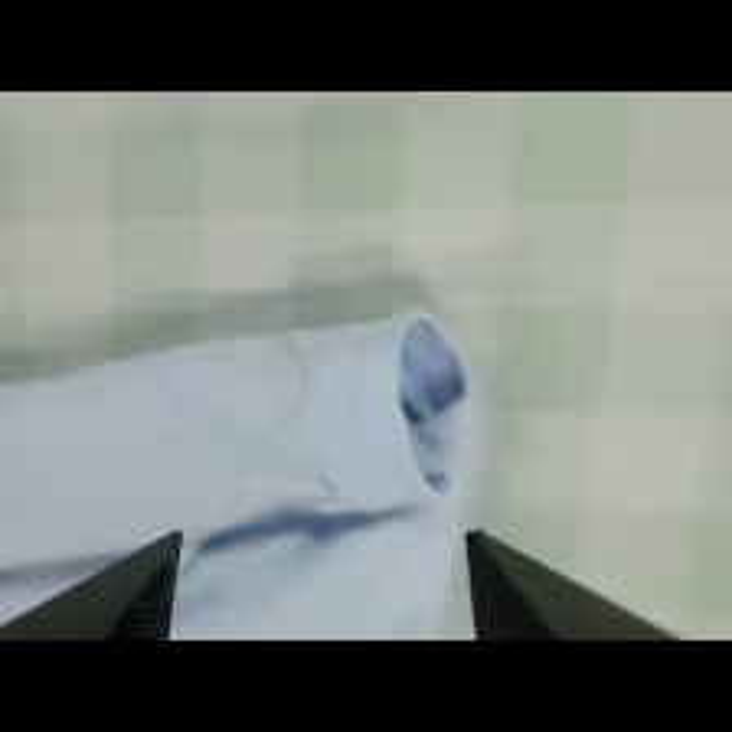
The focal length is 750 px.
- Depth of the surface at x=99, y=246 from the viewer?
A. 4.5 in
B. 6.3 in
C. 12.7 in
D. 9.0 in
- C
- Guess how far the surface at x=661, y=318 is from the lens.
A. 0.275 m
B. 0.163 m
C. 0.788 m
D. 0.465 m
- A
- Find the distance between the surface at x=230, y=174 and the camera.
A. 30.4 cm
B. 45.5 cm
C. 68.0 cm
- A
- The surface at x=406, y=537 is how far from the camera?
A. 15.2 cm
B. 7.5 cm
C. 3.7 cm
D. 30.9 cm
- D
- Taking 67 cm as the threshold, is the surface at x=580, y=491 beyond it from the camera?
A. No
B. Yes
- A
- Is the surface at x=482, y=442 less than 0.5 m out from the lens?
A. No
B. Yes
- B
